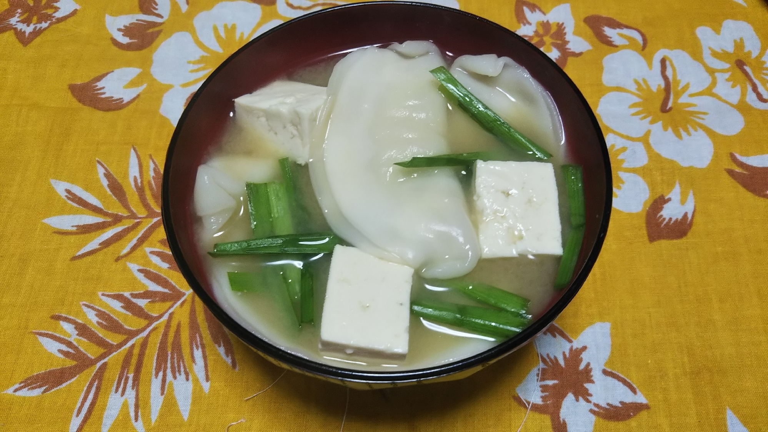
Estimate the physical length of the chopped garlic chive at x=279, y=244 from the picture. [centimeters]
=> 3.6 centimetres
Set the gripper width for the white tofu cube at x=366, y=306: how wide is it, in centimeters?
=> 2.2 centimetres
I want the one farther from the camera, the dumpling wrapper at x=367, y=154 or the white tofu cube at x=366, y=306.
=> The dumpling wrapper
